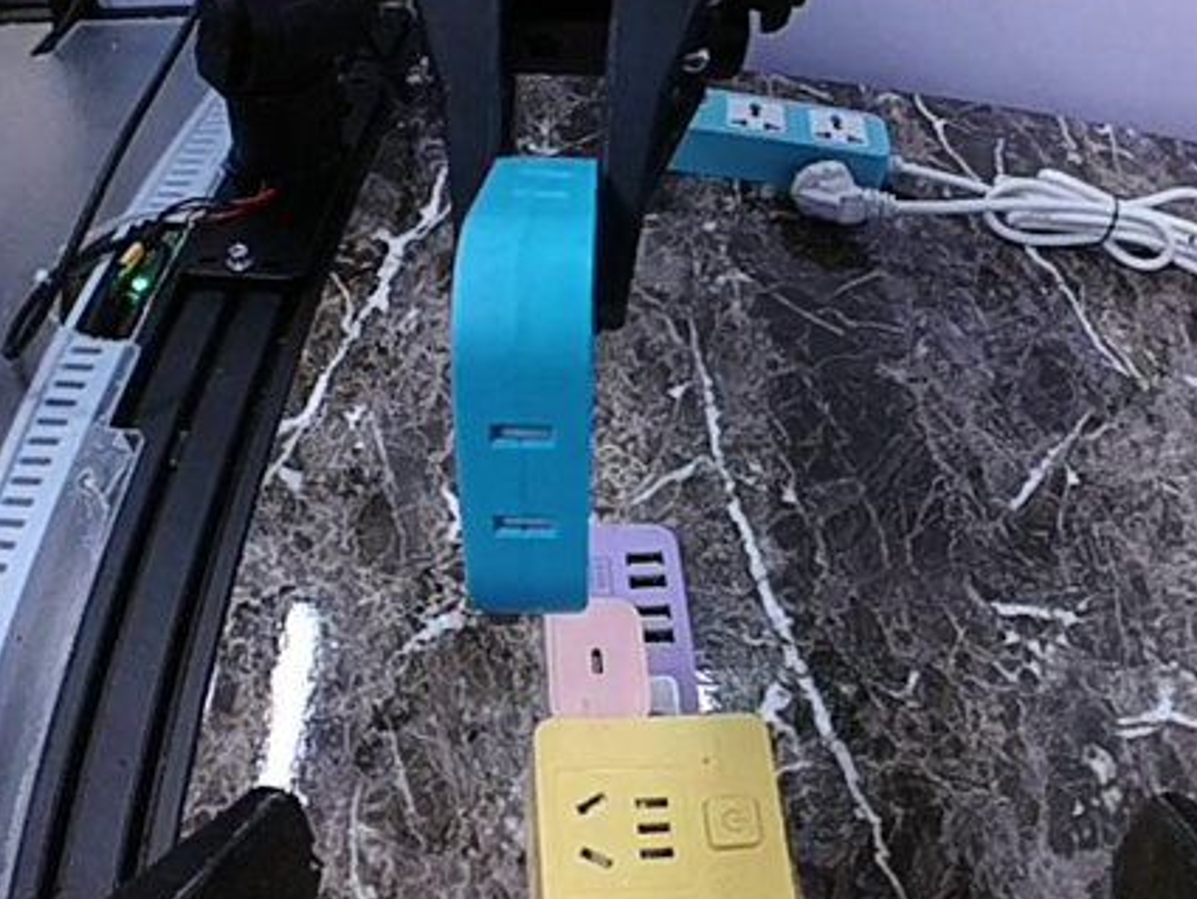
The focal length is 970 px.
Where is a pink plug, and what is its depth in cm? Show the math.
Location: (595, 658)
Edges: (546, 661), (645, 656)
Apparent size = √((645 - 546)² + (661 - 656)²) = 99 px
True size ≈ 2.7 cm
Depth = focal length × true size / apparent size = 970 × 2.7 / 99 = 26.5 cm
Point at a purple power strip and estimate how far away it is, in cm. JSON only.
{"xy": [635, 565], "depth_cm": 33.1}
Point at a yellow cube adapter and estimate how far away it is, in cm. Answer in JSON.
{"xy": [660, 835], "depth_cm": 20.7}
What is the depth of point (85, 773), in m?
0.268
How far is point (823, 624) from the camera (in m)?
0.360
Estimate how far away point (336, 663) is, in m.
0.315
